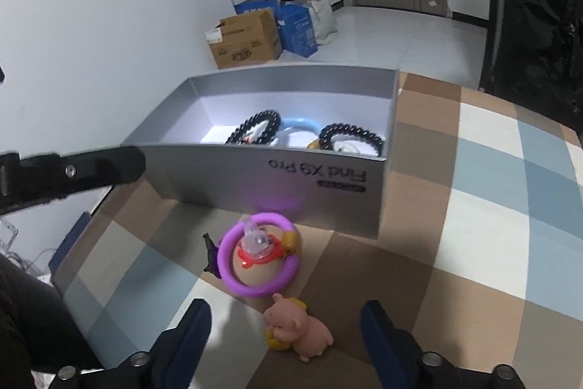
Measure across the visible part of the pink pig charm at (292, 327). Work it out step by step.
True span ≈ 3.6 cm
Edges: (262, 315), (333, 343)
Span in pixels = √((333 − 262)² + (343 − 315)²) = 76 px
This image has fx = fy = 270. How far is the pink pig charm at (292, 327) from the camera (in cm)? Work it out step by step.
Depth = focal length × true span / span in pixels = 270 × 3.6 / 76 = 12.8 cm
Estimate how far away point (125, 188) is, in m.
0.239
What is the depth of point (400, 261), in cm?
14.3
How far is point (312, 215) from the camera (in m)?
0.157
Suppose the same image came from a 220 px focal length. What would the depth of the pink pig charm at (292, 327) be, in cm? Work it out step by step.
Depth = focal length × true span / span in pixels = 220 × 3.6 / 76 = 10.4 cm
